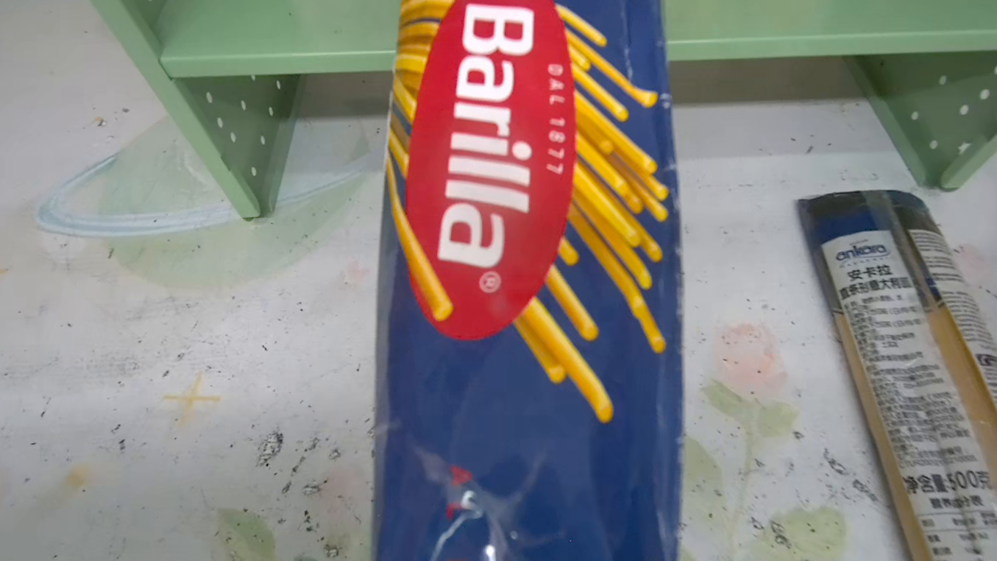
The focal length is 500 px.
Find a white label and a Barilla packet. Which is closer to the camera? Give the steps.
White label: at (955, 503), depth: about 23.6 cm
Barilla packet: at (494, 209), depth: about 7.5 cm
Compare the depths: 7.5 < 23.6
Answer: Barilla packet
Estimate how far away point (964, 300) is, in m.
0.28
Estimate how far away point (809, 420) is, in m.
0.28
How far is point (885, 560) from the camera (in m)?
0.24
